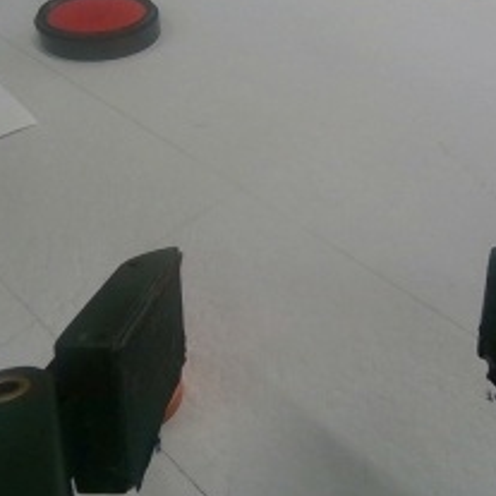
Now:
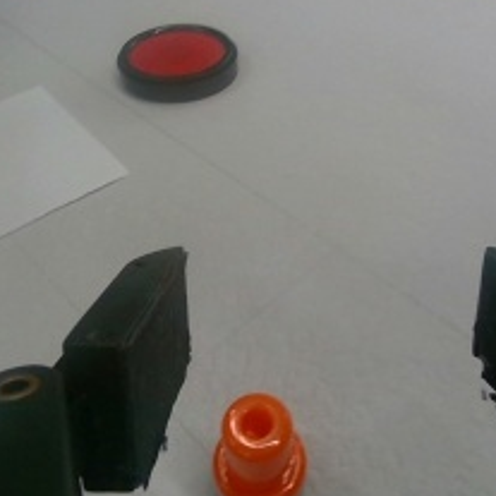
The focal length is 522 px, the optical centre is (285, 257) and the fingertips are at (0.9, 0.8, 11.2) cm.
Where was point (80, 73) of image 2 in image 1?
out of view
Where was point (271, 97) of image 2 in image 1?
[192, 56]
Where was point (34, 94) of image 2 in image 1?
out of view
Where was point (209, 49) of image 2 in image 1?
[130, 9]
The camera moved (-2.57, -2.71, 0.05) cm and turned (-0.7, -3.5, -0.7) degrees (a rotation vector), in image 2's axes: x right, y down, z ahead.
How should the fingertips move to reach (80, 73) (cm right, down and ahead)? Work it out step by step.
In image 1: out of view, so can't triangulate
Depth ≈ 30.9 cm
Right of the camera = (x − centre x) × depth ÷ focal length = (80 − 285) × 30.9 ÷ 522 = -12.1 cm
Down from the camera = (y − centre y) × depth ÷ focal length = (73 − 257) × 30.9 ÷ 522 = -10.9 cm
Offset = (right, down, depth) − fingertips = (-12.1, -10.9, 30.9) − (0.9, 0.8, 11.2) = (-13.0, -11.7, 19.7) cm
Between the fingers? no
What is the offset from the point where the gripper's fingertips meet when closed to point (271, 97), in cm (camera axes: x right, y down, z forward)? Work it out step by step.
In image 1: (192, 56)
Lens distortion: small
With the camera's turn undone = (192, 56) rotated by (0.7, 3.5, 0.7) degrees = (227, 50)
Disparity in y = 50 − 97 = -47 px
Pixels from centre = 50 − 257 = -207 px
Depth = (focal length × move down − pixels from centre × move ahead) ÷ disparity = (522 × (-2.71) − (-207) × 0.05) ÷ (-47) = (-1414.62 − (-10.35)) ÷ (-47) = -1404.27 ÷ (-47) = 29.9 cm
Right of the camera = (x − centre x) × depth ÷ focal length = (271 − 285) × 29.9 ÷ 522 = -0.8 cm
Down from the camera = (y − centre y) × depth ÷ focal length = (97 − 257) × 29.9 ÷ 522 = -9.2 cm
Offset = (right, down, depth) − fingertips = (-0.8, -9.2, 29.9) − (0.9, 0.8, 11.2) = (-1.7, -10.0, 18.7) cm
Between the fingers? no
